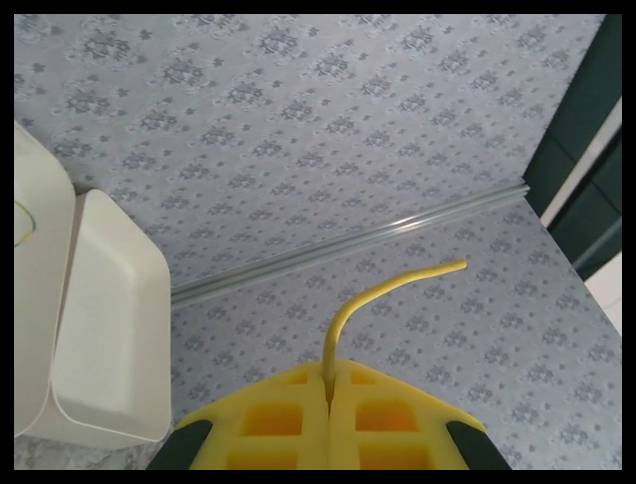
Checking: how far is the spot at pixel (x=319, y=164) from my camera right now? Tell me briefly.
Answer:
Its depth is about 70.2 centimeters.
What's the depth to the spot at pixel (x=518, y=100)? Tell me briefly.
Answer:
Roughly 69.9 centimeters.
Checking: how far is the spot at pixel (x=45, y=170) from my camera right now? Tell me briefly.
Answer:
51.2 centimeters from the camera.
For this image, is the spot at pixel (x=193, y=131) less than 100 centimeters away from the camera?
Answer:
yes
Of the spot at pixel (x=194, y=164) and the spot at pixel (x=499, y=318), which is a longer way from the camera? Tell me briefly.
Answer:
The spot at pixel (x=499, y=318) is deeper.
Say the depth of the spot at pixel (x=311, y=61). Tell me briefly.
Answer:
The spot at pixel (x=311, y=61) sits about 51.8 centimeters away.
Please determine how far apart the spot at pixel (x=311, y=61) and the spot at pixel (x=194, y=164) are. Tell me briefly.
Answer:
Estimated: 25.3 centimeters.
